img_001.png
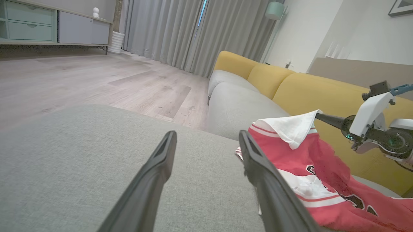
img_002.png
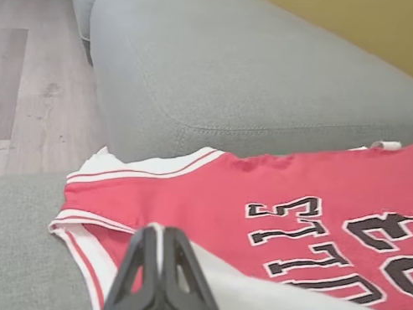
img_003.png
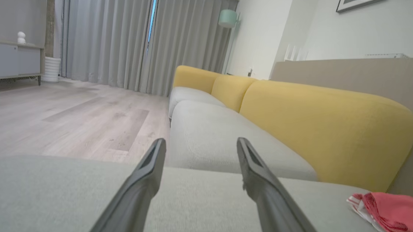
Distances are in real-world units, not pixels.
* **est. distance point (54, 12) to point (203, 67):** 8 ft
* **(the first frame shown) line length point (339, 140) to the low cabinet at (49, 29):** 8 ft
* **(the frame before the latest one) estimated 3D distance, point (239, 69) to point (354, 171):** 1 ft
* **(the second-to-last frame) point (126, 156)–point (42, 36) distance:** 5 ft
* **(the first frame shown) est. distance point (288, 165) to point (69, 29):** 8 ft
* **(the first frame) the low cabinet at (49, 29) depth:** 5 ft
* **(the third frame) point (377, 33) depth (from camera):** 4 ft
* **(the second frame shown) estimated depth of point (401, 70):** 3 ft
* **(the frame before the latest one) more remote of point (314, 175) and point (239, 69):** point (239, 69)
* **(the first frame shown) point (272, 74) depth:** 6 ft
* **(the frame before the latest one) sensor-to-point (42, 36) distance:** 7 ft
